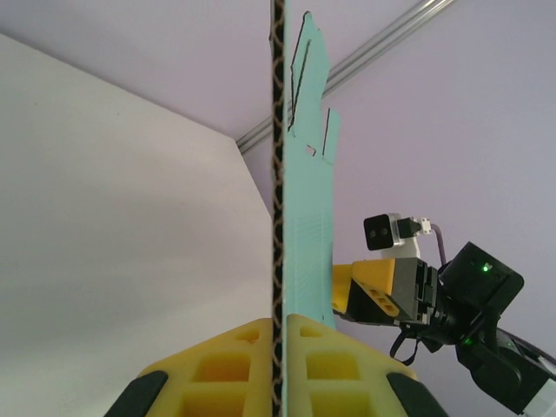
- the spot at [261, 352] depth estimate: 7.2 cm
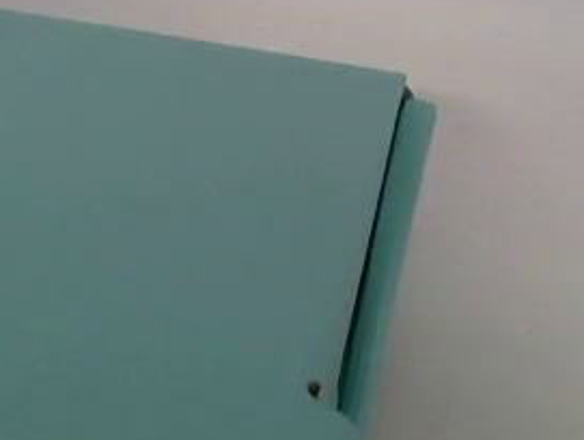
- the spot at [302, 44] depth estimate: 22.0 cm
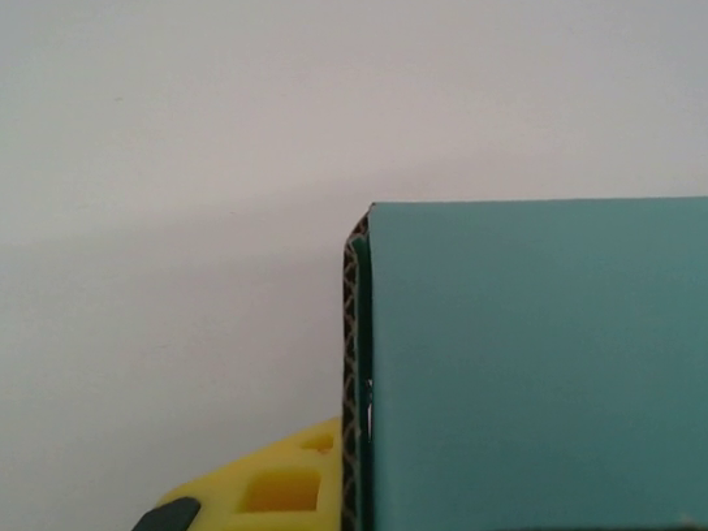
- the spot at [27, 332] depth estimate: 16.7 cm
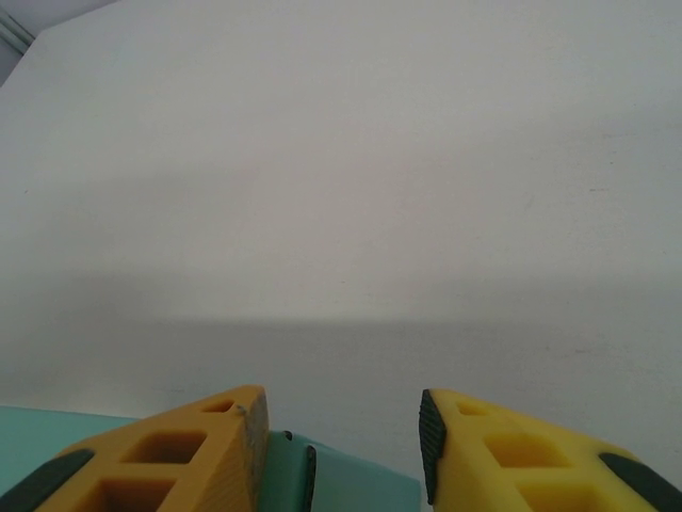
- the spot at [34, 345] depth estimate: 30.9 cm
